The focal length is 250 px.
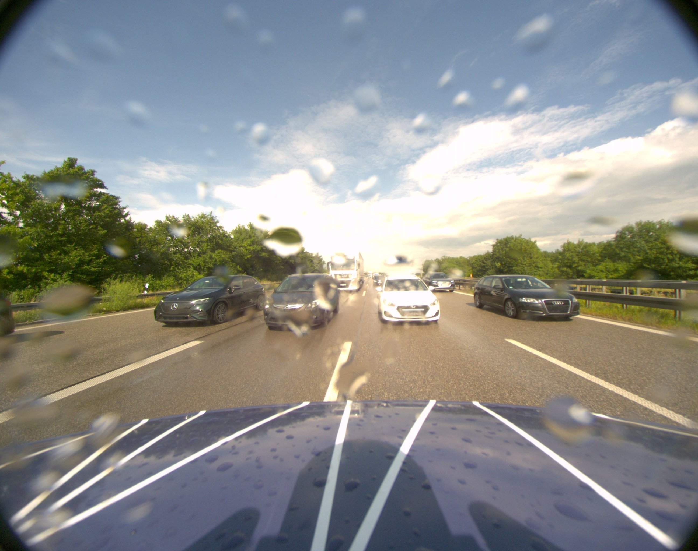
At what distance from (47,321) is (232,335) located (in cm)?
952

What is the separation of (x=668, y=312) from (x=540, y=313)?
278cm

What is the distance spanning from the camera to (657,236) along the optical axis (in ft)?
111

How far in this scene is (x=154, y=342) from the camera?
6530 mm

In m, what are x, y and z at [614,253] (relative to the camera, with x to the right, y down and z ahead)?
(39.90, -3.78, 37.03)

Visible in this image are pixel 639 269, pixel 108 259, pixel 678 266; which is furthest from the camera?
pixel 639 269

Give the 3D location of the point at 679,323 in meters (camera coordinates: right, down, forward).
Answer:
(8.56, 1.17, 6.38)

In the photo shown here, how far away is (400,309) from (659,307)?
6.86 meters

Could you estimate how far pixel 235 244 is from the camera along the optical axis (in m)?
31.0

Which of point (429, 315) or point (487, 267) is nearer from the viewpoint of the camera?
point (429, 315)

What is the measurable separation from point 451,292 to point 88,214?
84.1ft

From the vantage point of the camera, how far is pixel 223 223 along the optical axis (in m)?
31.0

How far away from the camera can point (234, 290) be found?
9.09 m

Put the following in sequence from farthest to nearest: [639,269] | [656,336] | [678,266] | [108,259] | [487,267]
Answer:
[487,267]
[639,269]
[678,266]
[108,259]
[656,336]

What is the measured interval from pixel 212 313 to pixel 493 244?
249 feet

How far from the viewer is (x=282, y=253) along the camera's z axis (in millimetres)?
46912

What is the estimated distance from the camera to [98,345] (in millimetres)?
6403

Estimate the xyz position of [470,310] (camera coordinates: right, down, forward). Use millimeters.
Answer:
(5237, 1385, 10689)

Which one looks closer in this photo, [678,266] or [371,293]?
[371,293]

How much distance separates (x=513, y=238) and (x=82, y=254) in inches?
3055

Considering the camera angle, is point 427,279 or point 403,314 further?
point 427,279

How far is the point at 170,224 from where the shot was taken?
84.0 feet

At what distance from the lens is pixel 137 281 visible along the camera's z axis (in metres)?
16.8
